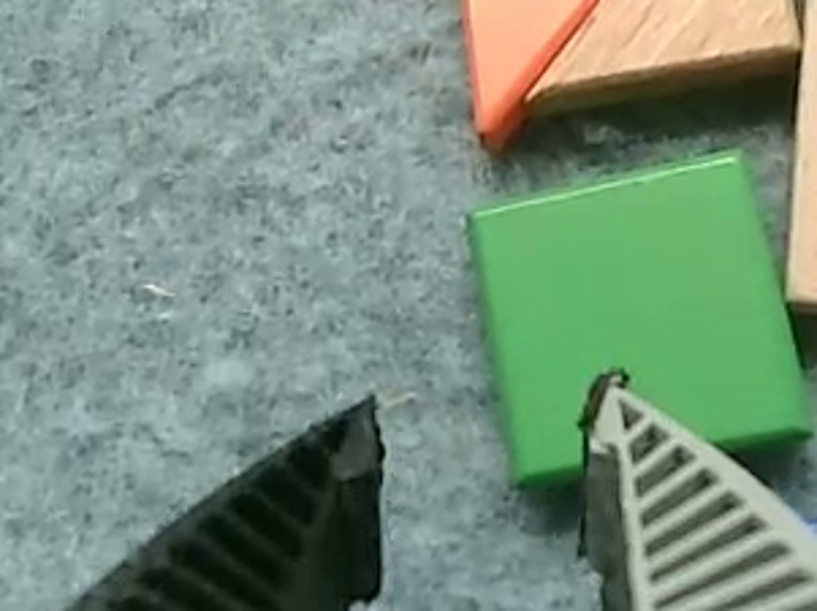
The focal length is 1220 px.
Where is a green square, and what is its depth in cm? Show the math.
Location: (644, 272)
Edges: (488, 348), (779, 293)
Size in pixels = sqrt((779 - 488)^2 + (348 - 293)^2) = 296 px
Actual size: about 3.5 cm
Distance = focal length * actual size / size in pixels = 1220 * 3.5 / 296 = 14.4 cm
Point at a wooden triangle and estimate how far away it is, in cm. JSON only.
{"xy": [698, 12], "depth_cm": 15.2}
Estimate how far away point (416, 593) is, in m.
0.15
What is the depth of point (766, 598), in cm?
9.1
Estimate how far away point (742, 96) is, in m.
0.16
